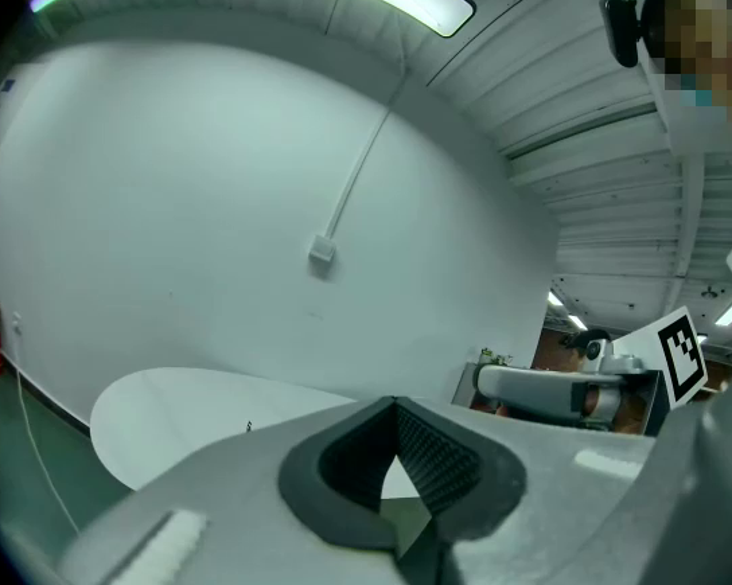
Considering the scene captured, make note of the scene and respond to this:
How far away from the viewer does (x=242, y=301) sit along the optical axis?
0.718 m

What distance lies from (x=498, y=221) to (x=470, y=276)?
460 millimetres

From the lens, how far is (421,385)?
1.002m

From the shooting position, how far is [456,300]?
1034mm

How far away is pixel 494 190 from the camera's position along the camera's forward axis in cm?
108.3

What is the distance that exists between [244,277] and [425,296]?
0.796 m

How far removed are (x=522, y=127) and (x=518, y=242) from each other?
78.6 centimetres

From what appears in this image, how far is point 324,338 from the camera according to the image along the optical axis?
82.5 cm

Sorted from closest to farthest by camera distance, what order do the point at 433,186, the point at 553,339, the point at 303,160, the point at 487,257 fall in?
1. the point at 303,160
2. the point at 433,186
3. the point at 487,257
4. the point at 553,339

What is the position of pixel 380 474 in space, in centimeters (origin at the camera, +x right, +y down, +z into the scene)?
(0.5, 9.3, 8.2)

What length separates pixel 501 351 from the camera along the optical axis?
1.204 metres

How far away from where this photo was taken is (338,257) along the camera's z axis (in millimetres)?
818

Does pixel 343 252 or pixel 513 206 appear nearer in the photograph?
pixel 343 252

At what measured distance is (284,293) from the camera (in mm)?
763

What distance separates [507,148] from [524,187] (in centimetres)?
35.3

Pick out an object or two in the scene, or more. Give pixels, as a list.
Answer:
- table [175,413]

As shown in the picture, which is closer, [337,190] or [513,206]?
[337,190]

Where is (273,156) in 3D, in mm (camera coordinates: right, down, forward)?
(-376, -536, 700)
